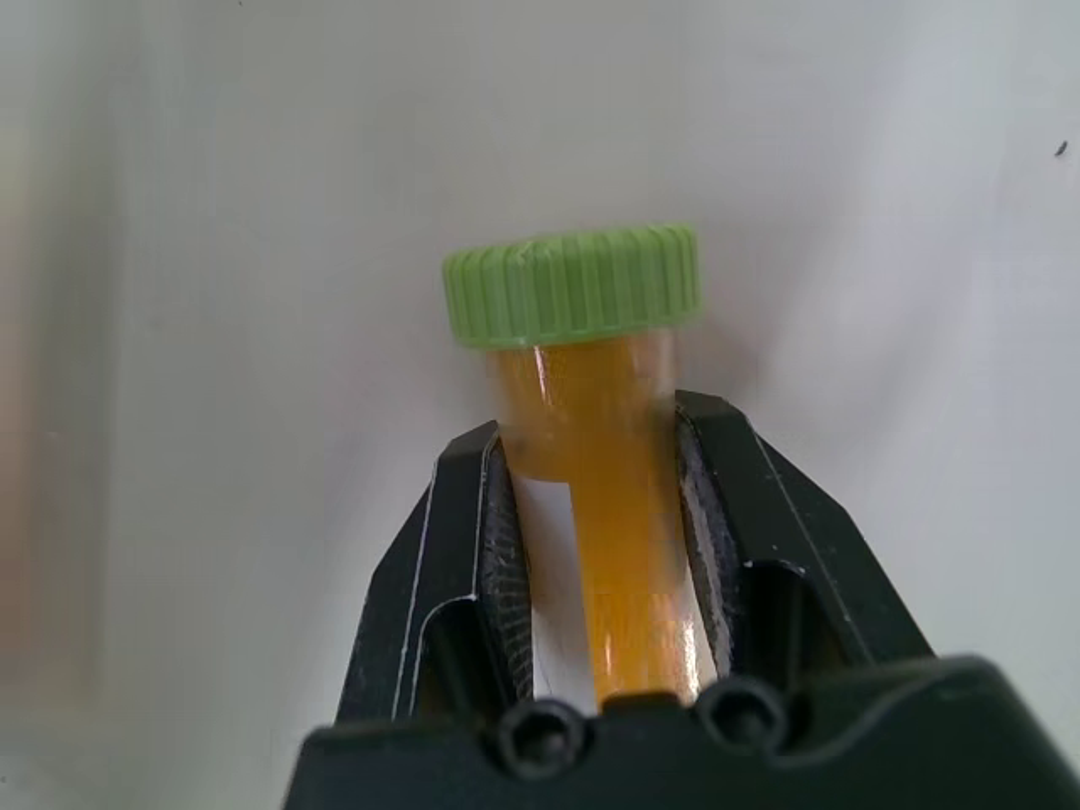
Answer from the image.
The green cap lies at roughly 7.7 cm from the camera.
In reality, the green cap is 1.3 cm wide.
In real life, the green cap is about 3.2 cm long.
